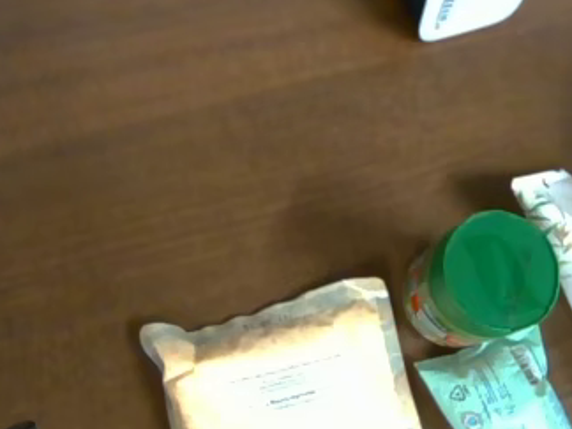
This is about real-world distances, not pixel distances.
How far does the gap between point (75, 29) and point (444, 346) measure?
329mm

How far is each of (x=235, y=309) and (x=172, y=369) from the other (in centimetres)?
5.5

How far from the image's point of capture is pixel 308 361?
1.077 feet

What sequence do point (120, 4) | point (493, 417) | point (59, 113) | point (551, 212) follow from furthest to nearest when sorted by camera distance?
1. point (120, 4)
2. point (59, 113)
3. point (551, 212)
4. point (493, 417)

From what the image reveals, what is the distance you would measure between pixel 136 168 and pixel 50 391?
0.476 ft

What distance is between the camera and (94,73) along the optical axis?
1.325 feet

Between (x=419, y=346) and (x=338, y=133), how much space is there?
0.156m

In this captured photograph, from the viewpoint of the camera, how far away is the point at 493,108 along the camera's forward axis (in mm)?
419

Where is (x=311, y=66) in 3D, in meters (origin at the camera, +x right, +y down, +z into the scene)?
(0.019, -0.106, 0.419)

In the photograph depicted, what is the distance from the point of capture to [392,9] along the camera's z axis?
1.443 ft

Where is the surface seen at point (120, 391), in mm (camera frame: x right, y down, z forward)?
(-96, 104, 338)

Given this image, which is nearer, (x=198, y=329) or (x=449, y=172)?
(x=198, y=329)

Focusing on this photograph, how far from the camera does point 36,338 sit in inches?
13.58

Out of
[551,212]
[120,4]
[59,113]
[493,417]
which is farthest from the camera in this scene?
[120,4]

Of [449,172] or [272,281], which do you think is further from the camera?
[449,172]

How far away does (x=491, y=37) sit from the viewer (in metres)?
0.439

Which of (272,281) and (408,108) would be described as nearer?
(272,281)

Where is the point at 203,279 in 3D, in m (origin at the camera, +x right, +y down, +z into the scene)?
(-0.050, 0.041, 0.363)

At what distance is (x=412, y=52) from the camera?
1.409ft

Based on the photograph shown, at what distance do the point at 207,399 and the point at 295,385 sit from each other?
0.163ft

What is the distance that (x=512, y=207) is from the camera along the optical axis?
394mm

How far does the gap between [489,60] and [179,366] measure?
0.315 m

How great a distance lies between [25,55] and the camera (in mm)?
404
